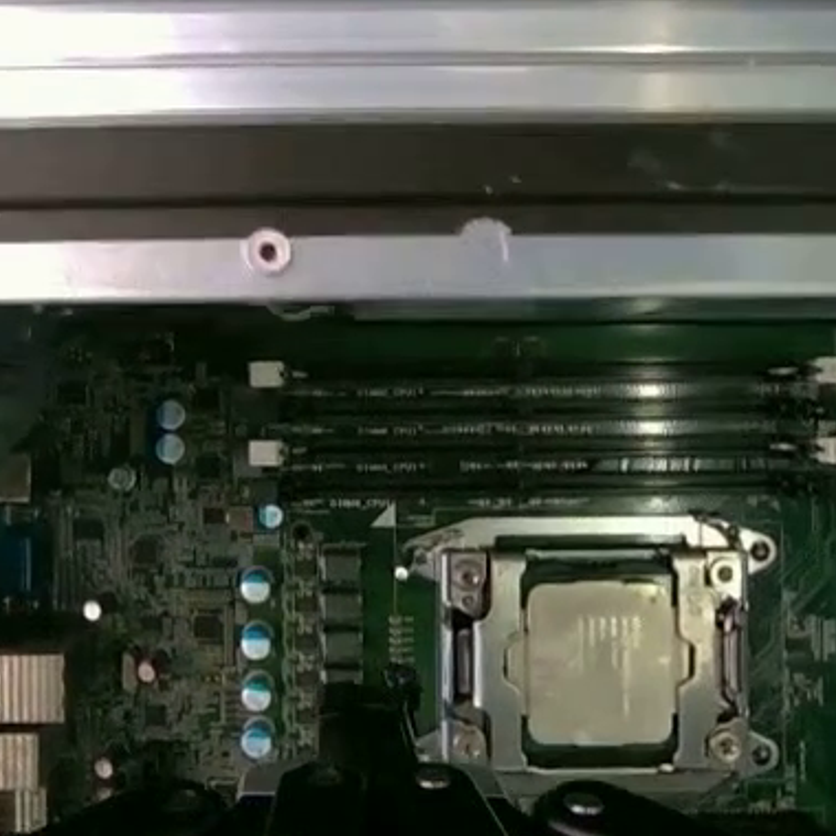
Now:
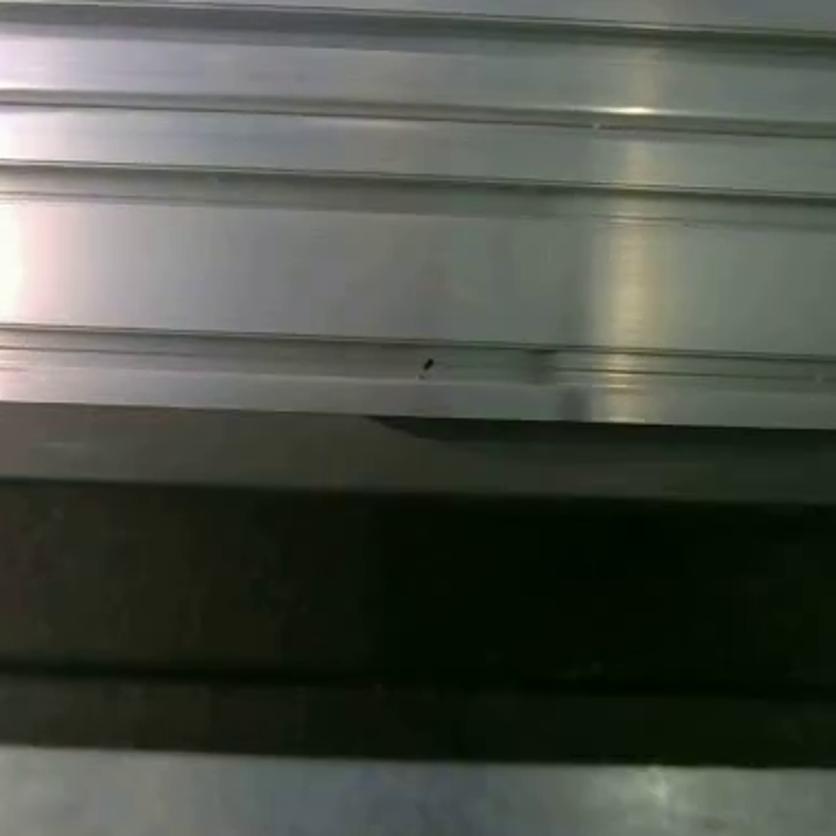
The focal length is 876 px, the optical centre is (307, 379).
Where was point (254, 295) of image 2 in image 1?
hidden
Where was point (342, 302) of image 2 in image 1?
hidden
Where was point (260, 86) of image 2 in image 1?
[485, 43]
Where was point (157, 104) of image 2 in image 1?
[404, 60]
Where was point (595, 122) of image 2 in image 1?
[751, 59]
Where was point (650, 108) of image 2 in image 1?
[795, 47]
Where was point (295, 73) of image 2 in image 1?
[512, 31]
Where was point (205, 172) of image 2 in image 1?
[443, 113]
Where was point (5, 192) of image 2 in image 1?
hidden
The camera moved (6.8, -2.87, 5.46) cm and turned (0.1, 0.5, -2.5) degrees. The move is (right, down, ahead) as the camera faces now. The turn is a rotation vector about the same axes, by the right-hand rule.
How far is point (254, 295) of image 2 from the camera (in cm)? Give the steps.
Match in image 1: hidden, so can't triangulate
Depth ~ 22.0 cm
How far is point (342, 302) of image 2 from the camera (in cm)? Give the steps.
Match in image 1: hidden, so can't triangulate
Depth ~ 22.1 cm
